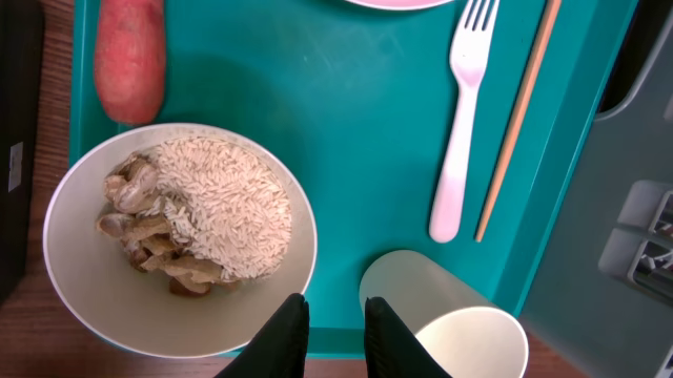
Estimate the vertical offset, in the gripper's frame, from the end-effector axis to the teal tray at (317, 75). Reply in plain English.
That's 4.6 cm up, gripper frame.
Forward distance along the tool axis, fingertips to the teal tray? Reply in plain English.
Estimated 13.4 cm.
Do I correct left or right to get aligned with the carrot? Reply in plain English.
Confirmed: left.
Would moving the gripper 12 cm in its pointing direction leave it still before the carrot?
no
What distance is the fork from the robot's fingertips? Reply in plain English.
18.0 cm in a straight line.
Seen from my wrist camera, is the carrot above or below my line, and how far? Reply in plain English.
6.0 cm up in the tool frame.
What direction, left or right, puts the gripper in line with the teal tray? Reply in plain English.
Hmm, left.
